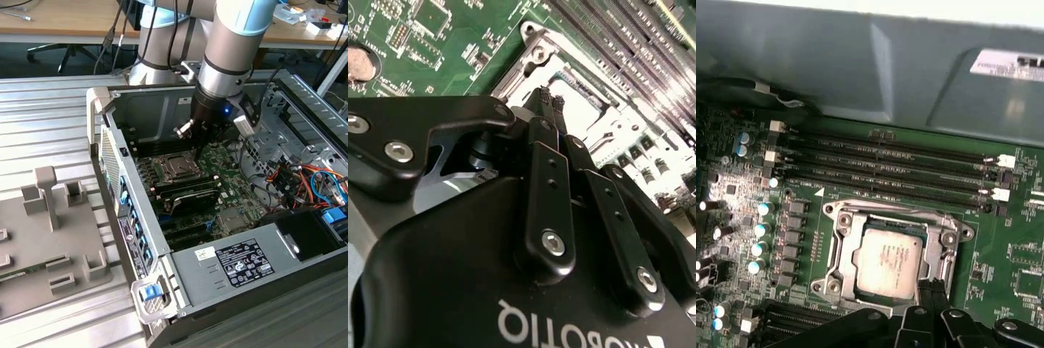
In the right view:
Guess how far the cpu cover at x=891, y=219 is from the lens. ~18.9 centimeters
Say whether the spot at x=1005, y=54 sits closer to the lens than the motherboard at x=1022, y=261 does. yes
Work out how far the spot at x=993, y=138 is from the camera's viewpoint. ~18.4 centimeters
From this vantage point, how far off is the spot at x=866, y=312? ~10.5 centimeters
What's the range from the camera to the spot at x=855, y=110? ~19.3 centimeters
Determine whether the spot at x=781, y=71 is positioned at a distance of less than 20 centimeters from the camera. yes
